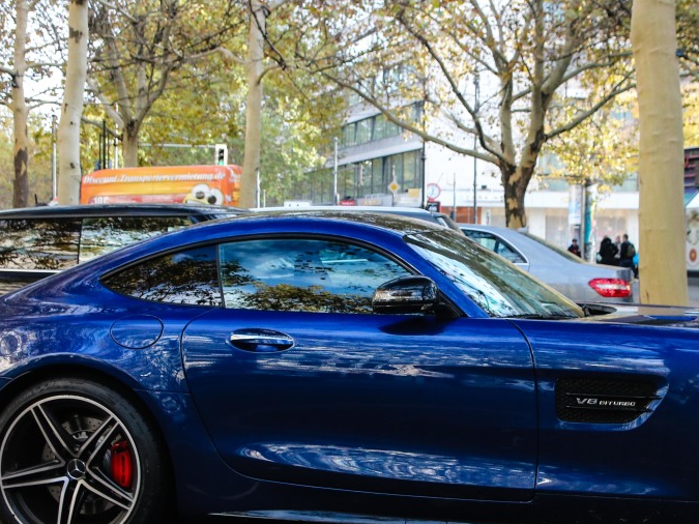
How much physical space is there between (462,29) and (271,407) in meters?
22.7

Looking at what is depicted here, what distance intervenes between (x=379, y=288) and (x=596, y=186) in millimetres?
51635

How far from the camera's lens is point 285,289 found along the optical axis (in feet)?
14.7

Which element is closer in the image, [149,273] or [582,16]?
[149,273]

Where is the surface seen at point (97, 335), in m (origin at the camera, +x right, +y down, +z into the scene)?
(-1.02, 0.30, 4.53)

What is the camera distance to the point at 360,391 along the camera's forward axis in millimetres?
4139

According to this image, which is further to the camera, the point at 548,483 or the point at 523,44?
the point at 523,44

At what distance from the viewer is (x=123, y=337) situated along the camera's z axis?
4492 millimetres

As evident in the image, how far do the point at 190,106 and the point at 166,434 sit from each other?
36.1m

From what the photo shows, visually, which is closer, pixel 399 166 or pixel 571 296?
pixel 571 296

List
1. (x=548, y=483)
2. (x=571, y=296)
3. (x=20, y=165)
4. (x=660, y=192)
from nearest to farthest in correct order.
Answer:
(x=548, y=483)
(x=660, y=192)
(x=571, y=296)
(x=20, y=165)

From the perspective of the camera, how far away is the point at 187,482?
4364 mm

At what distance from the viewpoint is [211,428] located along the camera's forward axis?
4.31 metres

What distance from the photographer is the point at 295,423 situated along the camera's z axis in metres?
4.22

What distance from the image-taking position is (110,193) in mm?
25147

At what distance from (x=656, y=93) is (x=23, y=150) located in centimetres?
2681

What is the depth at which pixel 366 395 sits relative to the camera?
13.5ft

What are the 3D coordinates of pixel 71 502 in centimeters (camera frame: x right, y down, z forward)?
(-112, 98, 449)

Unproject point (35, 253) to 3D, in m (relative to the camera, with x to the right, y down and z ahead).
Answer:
(-2.30, -0.06, 8.22)

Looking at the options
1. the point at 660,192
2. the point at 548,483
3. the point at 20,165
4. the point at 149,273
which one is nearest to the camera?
the point at 548,483

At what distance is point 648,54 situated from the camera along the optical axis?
28.8 ft

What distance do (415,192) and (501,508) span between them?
57.6 m

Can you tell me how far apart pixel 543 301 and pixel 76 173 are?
16387 mm
